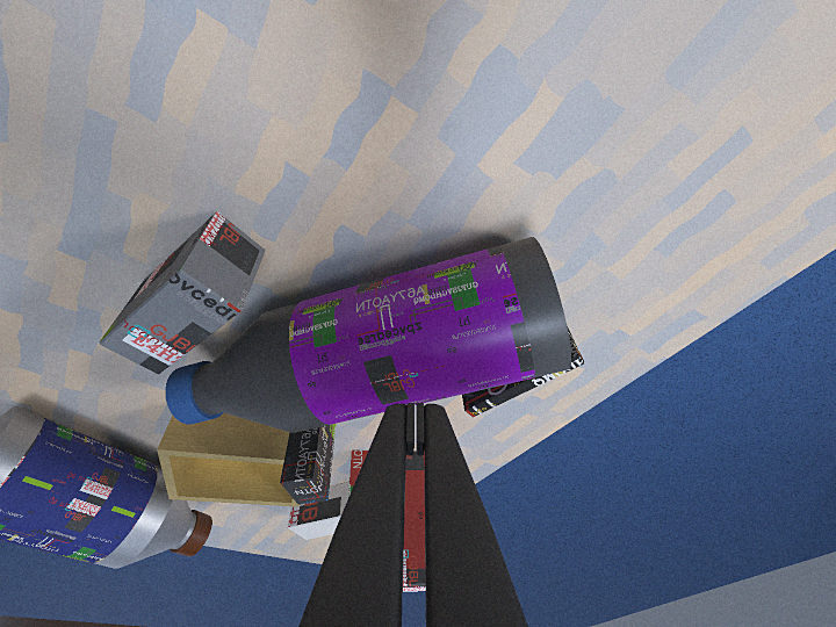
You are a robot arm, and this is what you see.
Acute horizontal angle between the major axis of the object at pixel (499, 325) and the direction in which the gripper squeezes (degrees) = 17
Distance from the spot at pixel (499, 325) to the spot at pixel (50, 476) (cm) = 27.1
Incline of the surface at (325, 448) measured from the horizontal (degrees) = 90
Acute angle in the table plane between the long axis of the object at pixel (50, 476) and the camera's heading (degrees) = 30
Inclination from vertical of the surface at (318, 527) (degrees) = 89
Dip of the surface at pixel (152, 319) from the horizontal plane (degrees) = 0
